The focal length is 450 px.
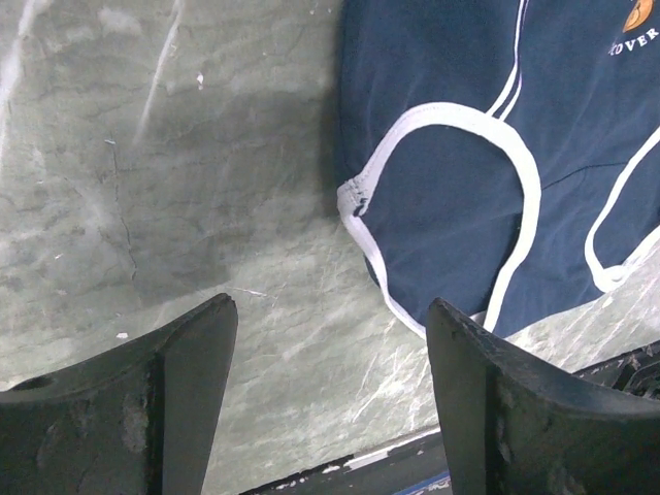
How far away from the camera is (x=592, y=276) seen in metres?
0.273

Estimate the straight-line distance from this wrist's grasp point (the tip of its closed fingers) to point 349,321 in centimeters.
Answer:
5.7

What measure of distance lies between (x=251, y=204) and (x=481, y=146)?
0.093m

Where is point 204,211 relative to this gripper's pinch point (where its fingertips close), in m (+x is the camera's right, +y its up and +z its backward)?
(-0.040, 0.030, 0.003)

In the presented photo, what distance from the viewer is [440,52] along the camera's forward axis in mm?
146

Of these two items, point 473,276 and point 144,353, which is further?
point 473,276

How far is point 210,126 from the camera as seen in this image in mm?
134

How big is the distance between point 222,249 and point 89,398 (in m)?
0.091

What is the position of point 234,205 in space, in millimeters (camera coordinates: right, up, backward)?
(-32, 14, -150)

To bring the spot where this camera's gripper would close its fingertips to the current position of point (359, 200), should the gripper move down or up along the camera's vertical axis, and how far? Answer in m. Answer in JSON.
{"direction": "up", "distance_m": 0.035}

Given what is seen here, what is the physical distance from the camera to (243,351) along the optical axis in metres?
0.184

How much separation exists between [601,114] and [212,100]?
6.79 inches

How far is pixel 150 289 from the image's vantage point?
151 mm

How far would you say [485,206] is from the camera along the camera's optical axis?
0.194 meters

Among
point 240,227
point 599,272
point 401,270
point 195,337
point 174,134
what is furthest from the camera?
point 599,272

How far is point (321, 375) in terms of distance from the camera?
214 mm

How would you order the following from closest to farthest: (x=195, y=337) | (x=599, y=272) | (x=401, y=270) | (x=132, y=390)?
(x=132, y=390), (x=195, y=337), (x=401, y=270), (x=599, y=272)

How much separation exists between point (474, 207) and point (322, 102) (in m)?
0.086

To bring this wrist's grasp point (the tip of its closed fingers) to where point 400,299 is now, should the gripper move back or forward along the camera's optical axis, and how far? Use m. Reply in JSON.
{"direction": "forward", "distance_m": 0.057}

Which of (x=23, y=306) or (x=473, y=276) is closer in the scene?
(x=23, y=306)

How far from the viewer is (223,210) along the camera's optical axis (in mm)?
149

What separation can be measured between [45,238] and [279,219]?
0.071 m

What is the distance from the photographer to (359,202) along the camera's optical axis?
16.2 centimetres

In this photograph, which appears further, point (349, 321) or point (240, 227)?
point (349, 321)

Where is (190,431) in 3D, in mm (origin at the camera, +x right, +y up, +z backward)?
(-33, -44, -107)

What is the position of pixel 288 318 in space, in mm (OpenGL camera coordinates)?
(-17, -29, -186)
